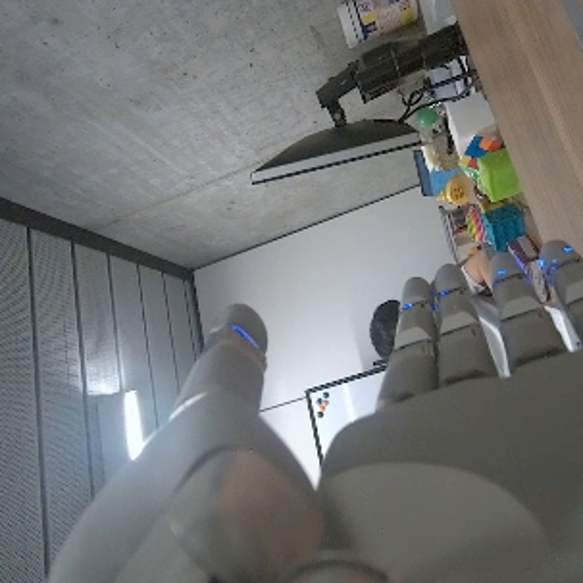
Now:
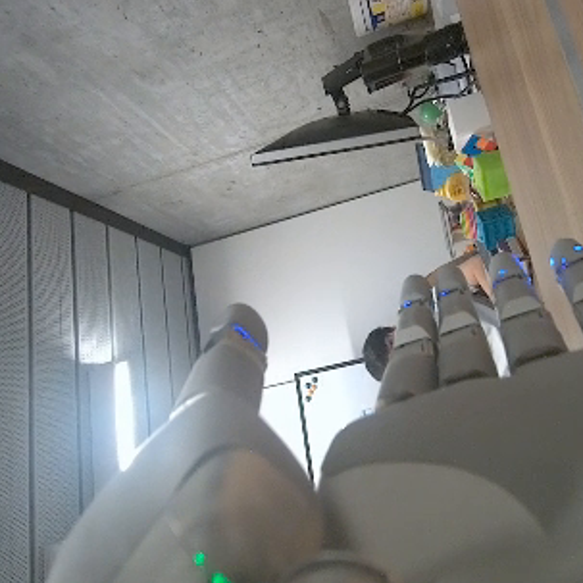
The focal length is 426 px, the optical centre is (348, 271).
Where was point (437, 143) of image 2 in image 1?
[436, 147]
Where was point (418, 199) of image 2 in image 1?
[418, 205]
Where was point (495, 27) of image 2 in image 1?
[497, 24]
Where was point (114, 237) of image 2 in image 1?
[116, 265]
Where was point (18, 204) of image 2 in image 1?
[18, 240]
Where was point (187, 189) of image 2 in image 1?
[187, 212]
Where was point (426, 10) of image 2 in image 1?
[416, 17]
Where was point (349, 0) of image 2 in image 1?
[339, 13]
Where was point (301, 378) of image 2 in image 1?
[312, 394]
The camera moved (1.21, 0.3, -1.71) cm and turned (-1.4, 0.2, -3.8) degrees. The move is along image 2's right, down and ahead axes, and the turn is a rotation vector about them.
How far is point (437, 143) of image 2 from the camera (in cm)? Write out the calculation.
Same point in image 1: (436, 147)
Lens distortion: small, but non-square pixels can throw off triangulation
Estimated depth: about 122.0 cm
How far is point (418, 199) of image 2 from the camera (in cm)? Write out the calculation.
Same point in image 1: (418, 205)
Lens distortion: small
Without the rotation = (418, 205) rotated by (1.4, -0.2, 3.8) degrees = (421, 199)
Parallax in x = 421 - 418 = 3 px, too small to triangulate
Estimated depth: about 242.7 cm
